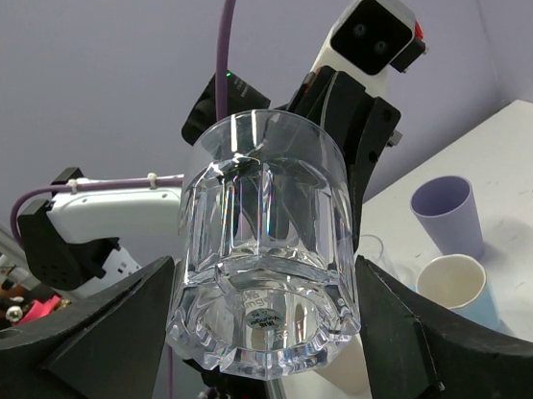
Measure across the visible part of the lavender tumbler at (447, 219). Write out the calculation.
Real size ~ 7.4 cm
Opposite edges: (422, 225), (476, 214)
Size in pixels = sqrt((476 - 422)**2 + (225 - 214)**2) = 55 px
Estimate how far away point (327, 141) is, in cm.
17.3
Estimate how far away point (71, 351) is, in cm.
7.7
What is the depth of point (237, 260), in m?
0.119
